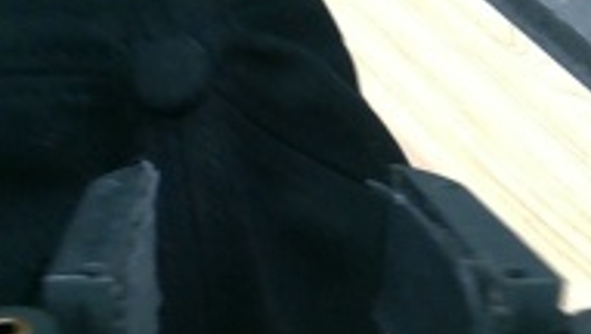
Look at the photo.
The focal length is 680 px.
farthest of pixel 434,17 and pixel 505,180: pixel 434,17
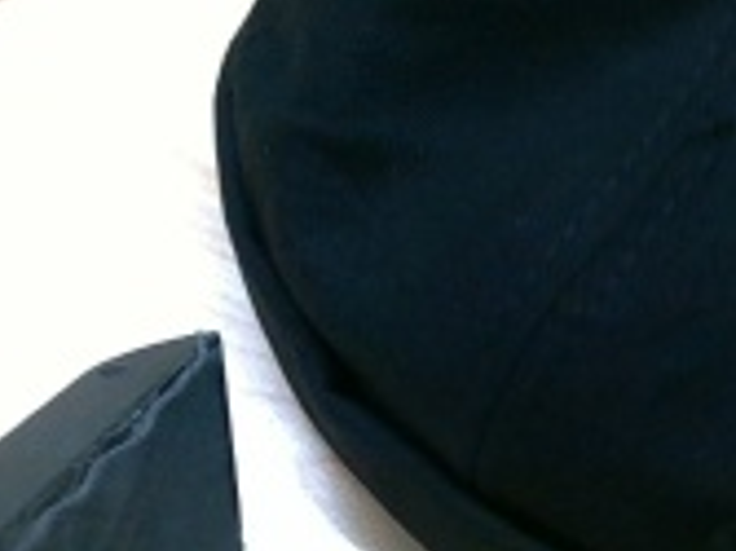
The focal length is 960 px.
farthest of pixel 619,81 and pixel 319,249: pixel 319,249
